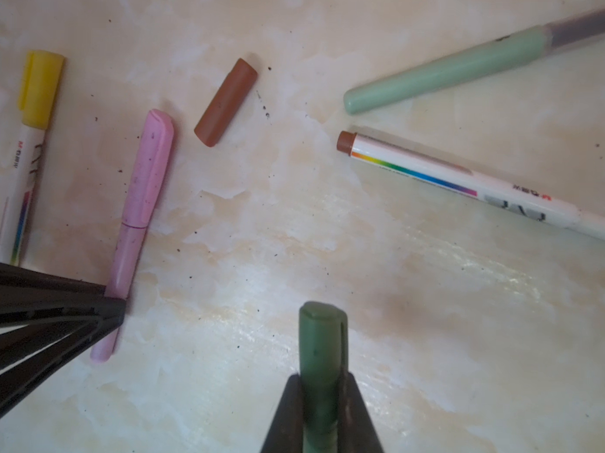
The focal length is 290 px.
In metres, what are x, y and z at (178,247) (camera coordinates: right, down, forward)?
(-0.068, 0.011, 0.166)

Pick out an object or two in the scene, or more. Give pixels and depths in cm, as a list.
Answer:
- yellow-capped pen [24,186]: 18.4 cm
- white pen [462,186]: 11.9 cm
- dark green cap [322,349]: 8.6 cm
- brown cap [226,103]: 14.4 cm
- pale sage pen [449,69]: 11.8 cm

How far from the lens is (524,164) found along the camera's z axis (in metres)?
0.120

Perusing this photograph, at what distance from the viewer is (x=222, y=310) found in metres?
0.162

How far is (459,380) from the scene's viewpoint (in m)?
0.132

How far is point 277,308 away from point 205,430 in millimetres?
80

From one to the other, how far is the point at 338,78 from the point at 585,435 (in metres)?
0.185

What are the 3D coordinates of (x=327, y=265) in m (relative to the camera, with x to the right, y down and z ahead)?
(0.013, 0.018, 0.145)

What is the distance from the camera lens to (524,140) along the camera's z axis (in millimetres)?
119

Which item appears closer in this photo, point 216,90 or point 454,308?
point 454,308

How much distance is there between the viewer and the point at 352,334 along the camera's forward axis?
0.144 metres

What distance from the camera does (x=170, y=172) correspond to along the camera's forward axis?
0.165 metres

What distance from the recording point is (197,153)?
160mm

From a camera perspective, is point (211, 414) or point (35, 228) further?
point (35, 228)

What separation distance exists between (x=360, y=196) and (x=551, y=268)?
8.7cm

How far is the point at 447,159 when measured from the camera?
12.8cm

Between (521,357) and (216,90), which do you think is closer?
(521,357)

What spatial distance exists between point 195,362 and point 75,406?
91 millimetres
